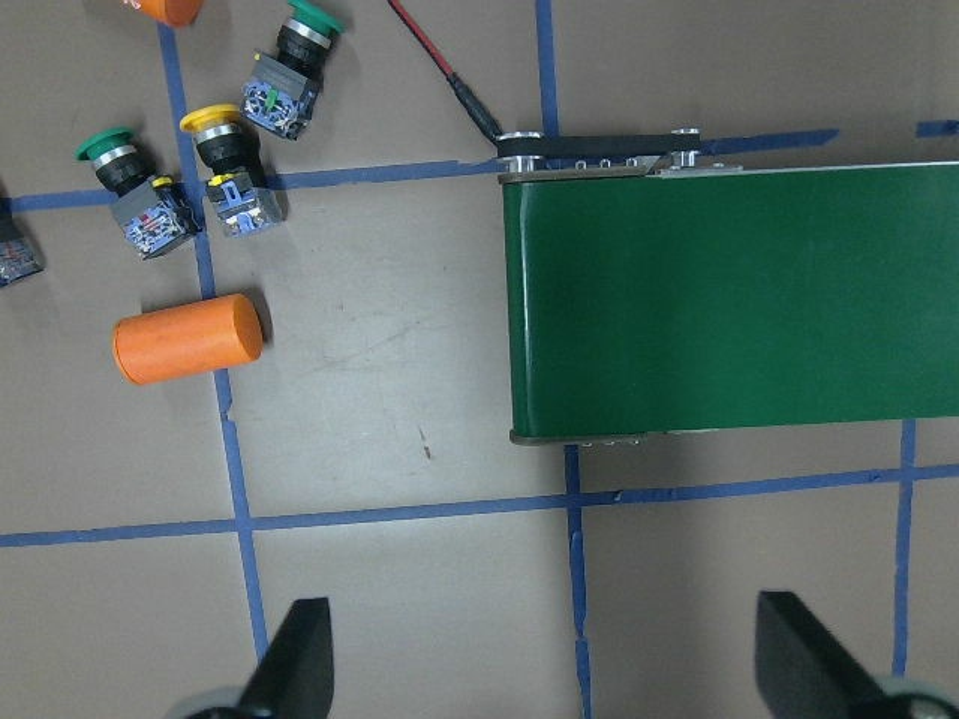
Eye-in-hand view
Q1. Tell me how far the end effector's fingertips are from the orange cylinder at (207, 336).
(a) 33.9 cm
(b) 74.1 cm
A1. a

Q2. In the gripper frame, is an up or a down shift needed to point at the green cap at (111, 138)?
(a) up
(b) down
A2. a

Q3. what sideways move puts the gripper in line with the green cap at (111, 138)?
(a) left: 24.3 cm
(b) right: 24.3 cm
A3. a

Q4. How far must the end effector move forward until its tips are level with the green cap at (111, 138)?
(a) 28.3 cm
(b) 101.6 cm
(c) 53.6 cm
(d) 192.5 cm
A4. a

